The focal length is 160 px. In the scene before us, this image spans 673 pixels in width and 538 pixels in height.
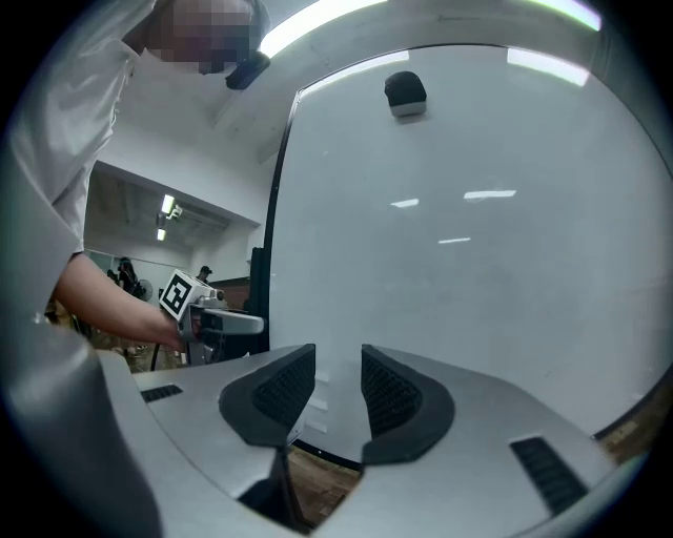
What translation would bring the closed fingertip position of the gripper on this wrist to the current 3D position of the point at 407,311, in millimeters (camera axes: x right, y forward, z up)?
(69, 26, 13)

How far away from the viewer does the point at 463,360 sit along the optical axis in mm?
102

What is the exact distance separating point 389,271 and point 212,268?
475.2 centimetres

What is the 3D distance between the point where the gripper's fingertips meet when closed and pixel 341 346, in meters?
0.057

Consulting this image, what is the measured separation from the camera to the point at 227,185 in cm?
177.7

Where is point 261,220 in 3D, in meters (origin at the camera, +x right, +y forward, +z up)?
(-1.173, 2.250, 0.715)

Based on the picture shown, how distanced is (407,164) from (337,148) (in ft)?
0.371

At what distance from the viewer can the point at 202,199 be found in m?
1.504

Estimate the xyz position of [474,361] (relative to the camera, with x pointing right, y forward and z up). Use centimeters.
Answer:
(11.5, 9.7, -8.0)

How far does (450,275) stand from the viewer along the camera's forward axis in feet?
0.396

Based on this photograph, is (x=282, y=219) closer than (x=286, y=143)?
Yes

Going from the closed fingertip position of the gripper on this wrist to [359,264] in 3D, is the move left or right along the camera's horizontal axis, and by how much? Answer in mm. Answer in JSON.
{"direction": "right", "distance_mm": 29}

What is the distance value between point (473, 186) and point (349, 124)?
0.680ft

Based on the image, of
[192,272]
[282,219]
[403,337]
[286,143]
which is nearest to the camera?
[403,337]

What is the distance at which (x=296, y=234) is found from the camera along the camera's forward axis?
0.211 meters

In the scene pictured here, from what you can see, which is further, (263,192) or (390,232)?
(263,192)

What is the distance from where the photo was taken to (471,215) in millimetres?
118

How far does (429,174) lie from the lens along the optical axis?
14.1cm

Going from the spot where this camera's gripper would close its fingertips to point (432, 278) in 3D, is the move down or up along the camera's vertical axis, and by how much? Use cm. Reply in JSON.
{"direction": "up", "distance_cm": 4.2}

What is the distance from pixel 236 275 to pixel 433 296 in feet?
11.426

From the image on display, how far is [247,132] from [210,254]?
3.420m

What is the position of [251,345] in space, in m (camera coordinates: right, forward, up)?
(-0.130, 0.210, -0.119)

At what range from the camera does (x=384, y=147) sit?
170 millimetres

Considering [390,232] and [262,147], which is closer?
[390,232]

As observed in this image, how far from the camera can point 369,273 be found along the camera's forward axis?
15.5cm

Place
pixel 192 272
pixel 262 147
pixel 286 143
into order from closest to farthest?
1. pixel 286 143
2. pixel 262 147
3. pixel 192 272

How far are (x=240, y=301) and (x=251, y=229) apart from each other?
4.737ft
